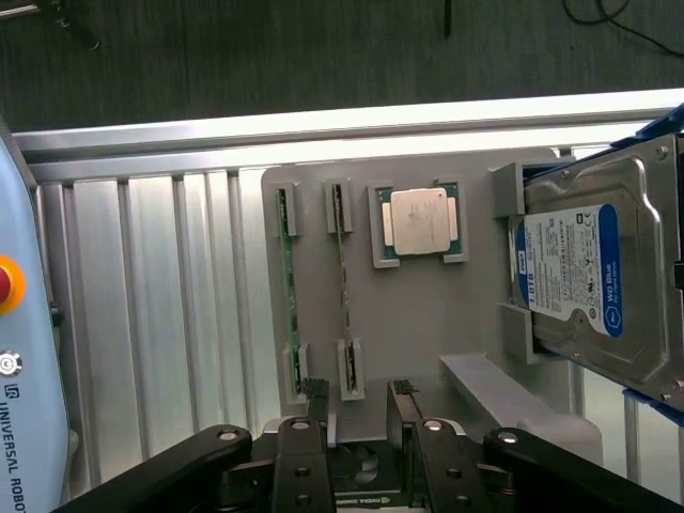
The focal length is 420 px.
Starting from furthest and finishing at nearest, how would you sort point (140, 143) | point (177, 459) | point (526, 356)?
point (140, 143) > point (526, 356) > point (177, 459)

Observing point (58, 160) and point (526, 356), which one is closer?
point (526, 356)

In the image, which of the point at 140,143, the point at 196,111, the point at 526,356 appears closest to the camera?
the point at 526,356

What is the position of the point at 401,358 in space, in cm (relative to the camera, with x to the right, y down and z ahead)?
(4.2, 6.9, 29.7)

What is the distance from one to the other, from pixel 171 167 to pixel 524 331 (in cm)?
26.3

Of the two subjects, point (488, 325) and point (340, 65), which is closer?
point (488, 325)

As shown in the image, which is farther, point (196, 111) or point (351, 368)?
point (196, 111)

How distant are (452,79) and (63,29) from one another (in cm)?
105.5

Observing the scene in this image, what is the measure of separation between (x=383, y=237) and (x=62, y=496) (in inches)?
10.77

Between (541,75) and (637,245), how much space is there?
1189 millimetres

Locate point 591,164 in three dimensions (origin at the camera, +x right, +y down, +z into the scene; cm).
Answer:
(11.6, -4.5, 19.3)

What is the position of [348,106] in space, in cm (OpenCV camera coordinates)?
(2.1, -42.0, 113.7)

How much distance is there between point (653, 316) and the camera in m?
0.161

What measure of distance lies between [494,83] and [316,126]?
3.379 feet

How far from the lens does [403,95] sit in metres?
1.139

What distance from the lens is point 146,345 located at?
303mm

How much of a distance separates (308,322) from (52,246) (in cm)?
19.2

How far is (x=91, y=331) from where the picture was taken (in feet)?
0.991

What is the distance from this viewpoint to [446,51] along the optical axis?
1141 millimetres

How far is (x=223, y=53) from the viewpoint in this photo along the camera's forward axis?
1126 millimetres

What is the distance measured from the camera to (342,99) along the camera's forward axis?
1135 millimetres

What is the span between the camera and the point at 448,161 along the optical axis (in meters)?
0.295

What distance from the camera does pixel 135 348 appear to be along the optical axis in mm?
303
